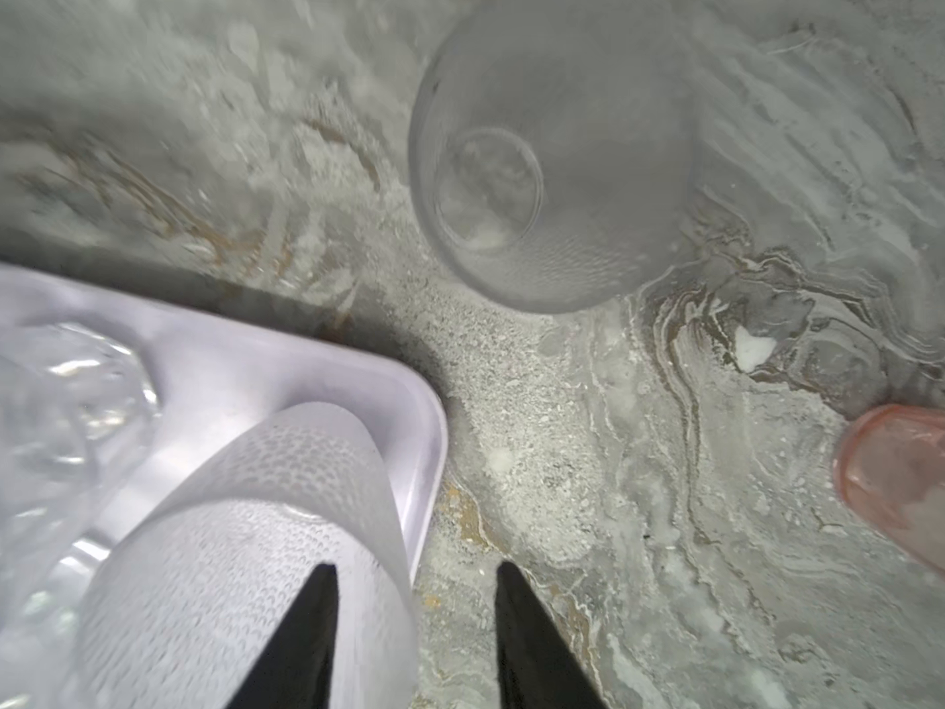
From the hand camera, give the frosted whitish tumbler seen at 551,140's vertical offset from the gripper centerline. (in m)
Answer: 0.073m up
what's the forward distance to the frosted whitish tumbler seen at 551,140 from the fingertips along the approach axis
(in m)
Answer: 0.141m
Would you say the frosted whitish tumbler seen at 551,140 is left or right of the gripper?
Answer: right
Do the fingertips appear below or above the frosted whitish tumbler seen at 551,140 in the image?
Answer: below
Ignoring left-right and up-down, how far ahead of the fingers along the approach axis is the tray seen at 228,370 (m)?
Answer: 0.098m
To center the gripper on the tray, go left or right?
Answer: left
